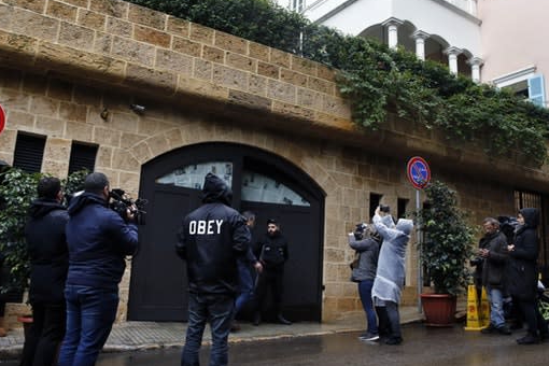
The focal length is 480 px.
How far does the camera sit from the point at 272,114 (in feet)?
28.3

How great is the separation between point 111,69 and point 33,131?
1471 mm

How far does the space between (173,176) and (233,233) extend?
463 cm

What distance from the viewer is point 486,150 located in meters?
11.4

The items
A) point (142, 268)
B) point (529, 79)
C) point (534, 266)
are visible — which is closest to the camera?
point (534, 266)

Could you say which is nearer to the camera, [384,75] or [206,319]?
[206,319]

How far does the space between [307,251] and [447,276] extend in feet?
8.69

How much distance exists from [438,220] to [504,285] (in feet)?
5.11

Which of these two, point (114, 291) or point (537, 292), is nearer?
point (114, 291)

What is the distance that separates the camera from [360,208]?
10047 mm

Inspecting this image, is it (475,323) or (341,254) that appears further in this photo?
(341,254)

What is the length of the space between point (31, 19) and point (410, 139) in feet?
24.0

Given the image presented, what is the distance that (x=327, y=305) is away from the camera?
9.19 meters

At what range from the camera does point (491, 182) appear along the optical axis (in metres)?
12.7

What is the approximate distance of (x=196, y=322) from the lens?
12.4 feet

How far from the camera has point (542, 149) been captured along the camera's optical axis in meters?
12.1

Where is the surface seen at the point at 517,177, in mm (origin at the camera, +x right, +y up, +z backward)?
(6264, 149, -12393)

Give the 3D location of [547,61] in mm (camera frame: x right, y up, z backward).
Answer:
(8732, 3870, -15471)

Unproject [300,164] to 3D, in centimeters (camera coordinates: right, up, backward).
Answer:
(52, 37, -940)

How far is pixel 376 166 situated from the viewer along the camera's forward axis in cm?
1054

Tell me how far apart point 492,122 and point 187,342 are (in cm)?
980

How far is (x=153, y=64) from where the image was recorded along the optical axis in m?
7.68

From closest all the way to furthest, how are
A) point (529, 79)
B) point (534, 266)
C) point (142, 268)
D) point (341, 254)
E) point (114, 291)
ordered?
point (114, 291), point (534, 266), point (142, 268), point (341, 254), point (529, 79)
